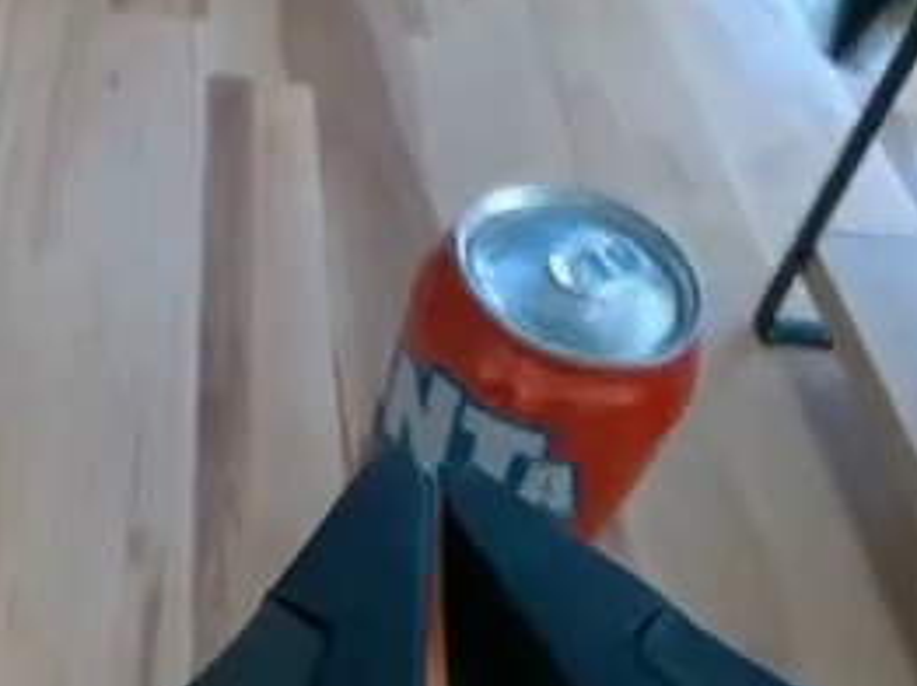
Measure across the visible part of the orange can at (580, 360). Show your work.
True span: about 6.5 cm
Opposite edges: (415, 289), (685, 405)
Span in pixels = sqrt((685 - 415)^2 + (405 - 289)^2) = 294 px
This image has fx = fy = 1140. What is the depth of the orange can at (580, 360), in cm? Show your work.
Distance from the camera = focal length * true span / span in pixels = 1140 * 6.5 / 294 = 25.2 cm
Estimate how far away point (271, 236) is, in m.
0.41
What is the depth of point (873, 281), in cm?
37.9
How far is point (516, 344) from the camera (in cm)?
24.0
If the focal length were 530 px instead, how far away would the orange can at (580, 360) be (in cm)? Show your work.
Distance from the camera = focal length * true span / span in pixels = 530 * 6.5 / 294 = 11.7 cm
